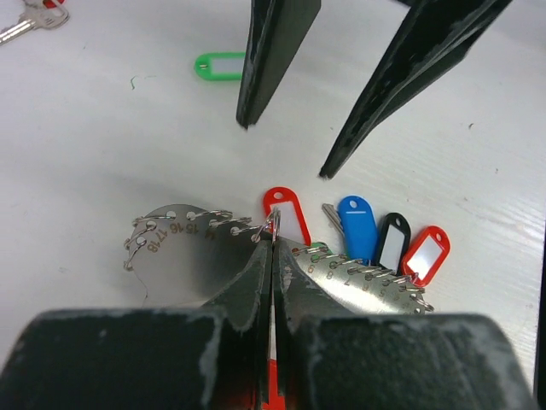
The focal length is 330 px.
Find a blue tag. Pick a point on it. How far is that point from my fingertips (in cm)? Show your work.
Where the fingertips would meet: at (272, 247), depth ~ 14.9 cm
Blue tag: at (355, 213), depth ~ 21.1 cm
Forward = object depth - fingertip depth = 21.1 - 14.9 = 6.2 cm
Right of the fingertips ~ 5.1 cm
Down from the fingertips ~ -1.4 cm
Distance = sqrt(forward**2 + right**2 + down**2) = sqrt(6.2**2 + 5.1**2 + (-1.4)**2) = 8.1 cm
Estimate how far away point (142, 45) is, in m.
0.23
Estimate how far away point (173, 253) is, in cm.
14.6
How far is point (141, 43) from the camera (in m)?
0.23
